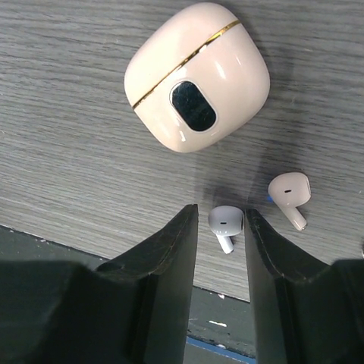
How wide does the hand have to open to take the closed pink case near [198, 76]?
50 millimetres
